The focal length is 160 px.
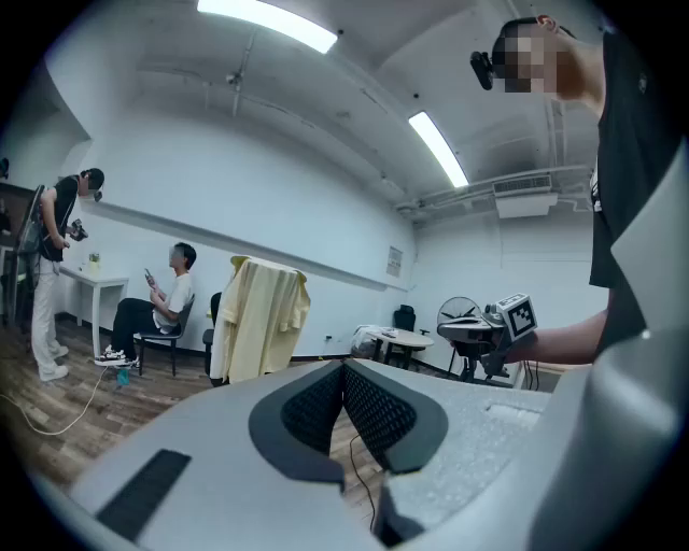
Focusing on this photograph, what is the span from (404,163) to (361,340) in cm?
284.0

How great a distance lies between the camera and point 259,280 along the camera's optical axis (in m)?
0.703

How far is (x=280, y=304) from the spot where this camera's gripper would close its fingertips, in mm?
740

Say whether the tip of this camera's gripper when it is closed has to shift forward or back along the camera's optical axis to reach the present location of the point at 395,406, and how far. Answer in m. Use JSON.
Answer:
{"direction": "back", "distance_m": 0.052}

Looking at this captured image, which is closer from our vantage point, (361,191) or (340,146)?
(340,146)

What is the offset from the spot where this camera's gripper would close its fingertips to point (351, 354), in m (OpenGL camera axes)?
(0.114, -1.383, -2.700)

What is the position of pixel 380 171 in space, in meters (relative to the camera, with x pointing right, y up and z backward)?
(0.579, 1.701, -2.341)

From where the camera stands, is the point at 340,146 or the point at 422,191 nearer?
the point at 340,146

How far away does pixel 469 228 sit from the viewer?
9.122 feet

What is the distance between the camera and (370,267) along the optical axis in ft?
9.618

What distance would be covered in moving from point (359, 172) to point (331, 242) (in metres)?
1.403

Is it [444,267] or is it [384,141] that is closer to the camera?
[384,141]

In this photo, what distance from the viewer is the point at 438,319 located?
2669mm

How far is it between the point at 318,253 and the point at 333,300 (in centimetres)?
78.4

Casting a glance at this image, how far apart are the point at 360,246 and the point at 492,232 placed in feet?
8.471

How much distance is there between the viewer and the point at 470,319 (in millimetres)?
316

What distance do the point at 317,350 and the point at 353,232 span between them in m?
2.002

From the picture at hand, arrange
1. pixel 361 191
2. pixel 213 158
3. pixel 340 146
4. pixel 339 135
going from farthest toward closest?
pixel 361 191
pixel 340 146
pixel 339 135
pixel 213 158

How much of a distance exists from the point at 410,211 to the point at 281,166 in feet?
8.802

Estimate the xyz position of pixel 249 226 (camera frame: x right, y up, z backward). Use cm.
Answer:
(-116.9, 61.2, -178.2)

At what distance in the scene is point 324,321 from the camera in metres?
2.475

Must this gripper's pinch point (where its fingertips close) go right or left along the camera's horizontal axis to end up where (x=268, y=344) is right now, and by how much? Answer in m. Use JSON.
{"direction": "left", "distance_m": 0.390}

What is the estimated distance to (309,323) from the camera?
7.653 feet

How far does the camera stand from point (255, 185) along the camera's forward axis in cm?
177.6

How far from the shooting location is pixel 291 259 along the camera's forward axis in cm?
217.0

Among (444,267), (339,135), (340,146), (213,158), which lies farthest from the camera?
(444,267)

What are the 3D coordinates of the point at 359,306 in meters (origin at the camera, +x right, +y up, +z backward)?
(0.252, -0.531, -2.847)
